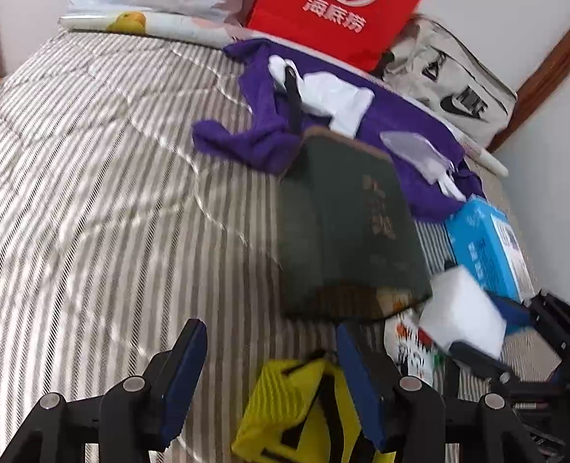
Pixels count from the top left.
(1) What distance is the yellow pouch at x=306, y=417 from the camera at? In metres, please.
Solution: Approx. 0.138 metres
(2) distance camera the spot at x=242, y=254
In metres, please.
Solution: Approx. 0.197 metres
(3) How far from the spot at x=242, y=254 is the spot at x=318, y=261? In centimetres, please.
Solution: Approx. 6.6 centimetres
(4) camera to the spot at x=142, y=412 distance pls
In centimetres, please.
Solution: Approx. 6.2 centimetres
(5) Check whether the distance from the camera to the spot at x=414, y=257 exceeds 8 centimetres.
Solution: Yes
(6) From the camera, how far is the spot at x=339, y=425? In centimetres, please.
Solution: Approx. 14.2 centimetres
